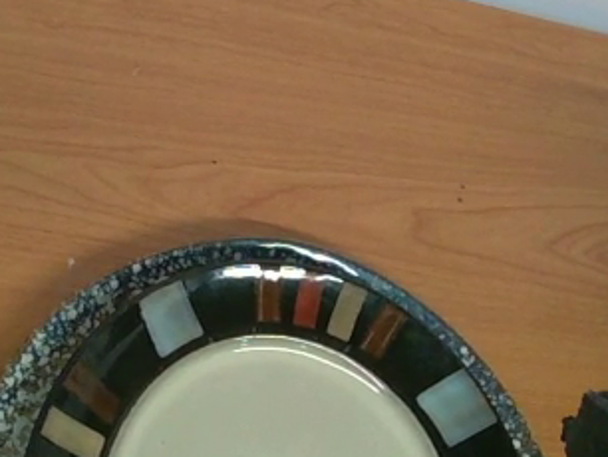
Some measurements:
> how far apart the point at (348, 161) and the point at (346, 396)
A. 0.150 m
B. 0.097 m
A
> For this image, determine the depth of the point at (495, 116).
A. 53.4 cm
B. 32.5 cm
A
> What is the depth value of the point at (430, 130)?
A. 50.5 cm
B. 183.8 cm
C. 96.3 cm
A
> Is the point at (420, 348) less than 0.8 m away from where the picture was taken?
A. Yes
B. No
A
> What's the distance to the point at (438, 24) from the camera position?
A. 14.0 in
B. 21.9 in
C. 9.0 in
B
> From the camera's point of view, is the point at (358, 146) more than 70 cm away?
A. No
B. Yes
A
